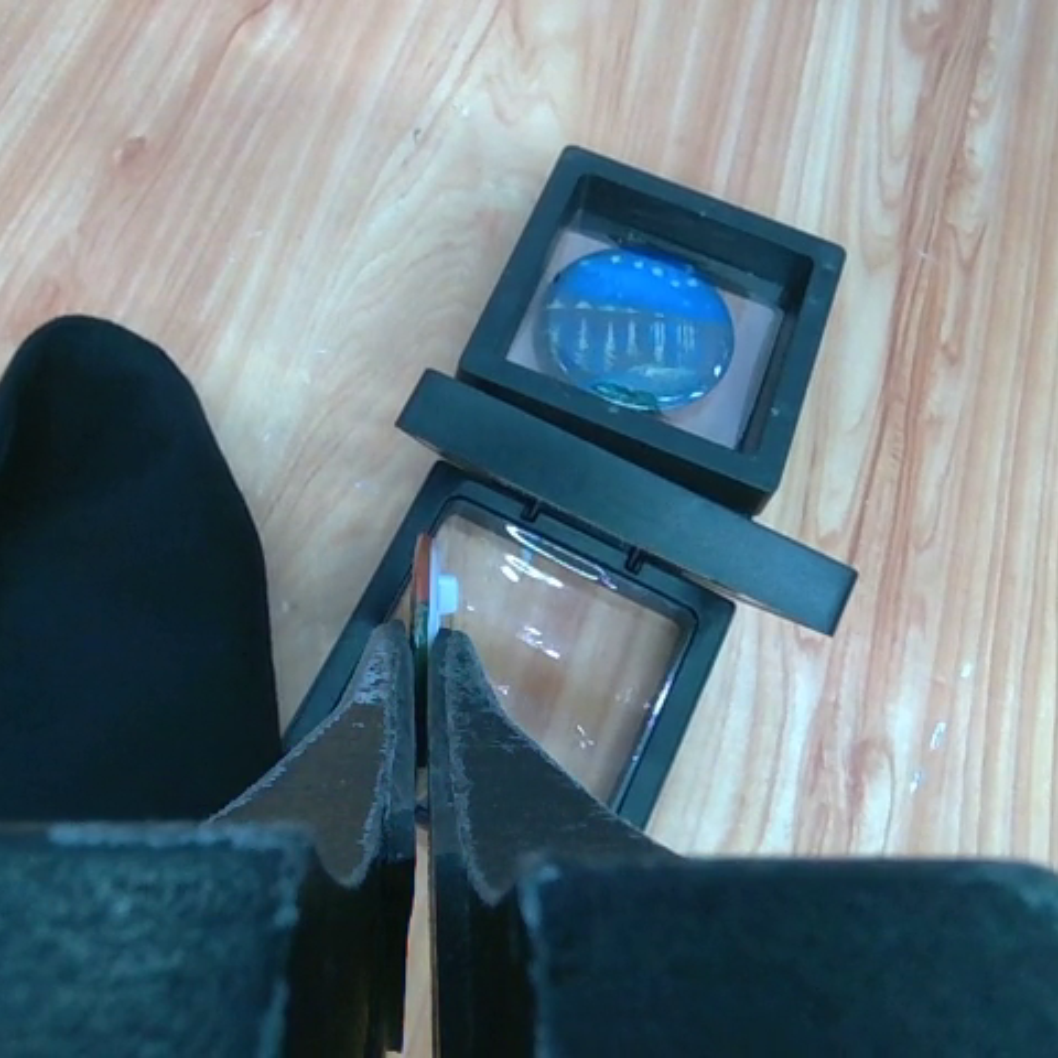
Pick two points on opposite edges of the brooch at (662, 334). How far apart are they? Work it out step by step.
Actual size ≈ 4.4 cm
Edge pixels: (540, 313), (735, 348)
Apparent size = √((735 − 540)² + (348 − 313)²) = 198 px
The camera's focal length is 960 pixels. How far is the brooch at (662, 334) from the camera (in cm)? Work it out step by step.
Distance = focal length × actual size ÷ apparent size = 960 × 4.4 ÷ 198 = 21.3 cm
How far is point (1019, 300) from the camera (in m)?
0.24
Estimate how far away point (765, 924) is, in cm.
3.2
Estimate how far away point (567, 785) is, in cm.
8.7
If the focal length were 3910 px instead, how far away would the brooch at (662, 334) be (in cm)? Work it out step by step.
Distance = focal length × actual size ÷ apparent size = 3910 × 4.4 ÷ 198 = 86.9 cm
